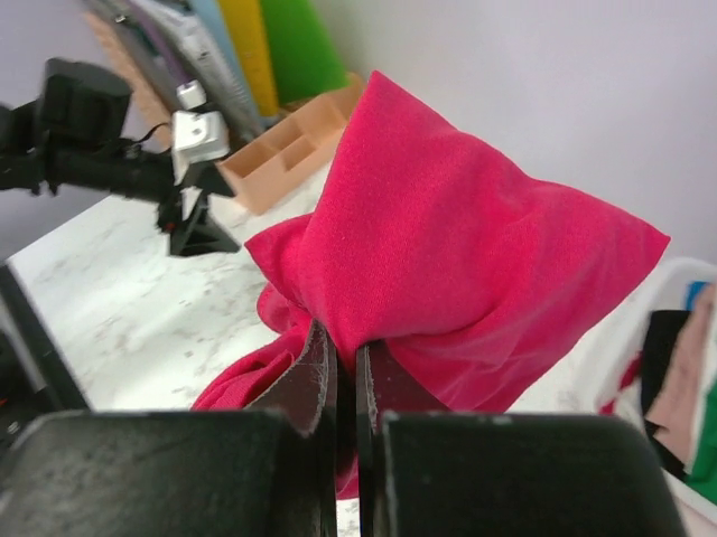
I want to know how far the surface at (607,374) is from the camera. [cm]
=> 43.7 cm
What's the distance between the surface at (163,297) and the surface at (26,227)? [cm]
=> 36.4 cm
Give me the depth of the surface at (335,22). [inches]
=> 31.9 in
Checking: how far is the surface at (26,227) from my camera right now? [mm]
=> 819 mm
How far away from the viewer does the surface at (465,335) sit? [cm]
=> 12.8 cm
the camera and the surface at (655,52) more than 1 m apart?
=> no
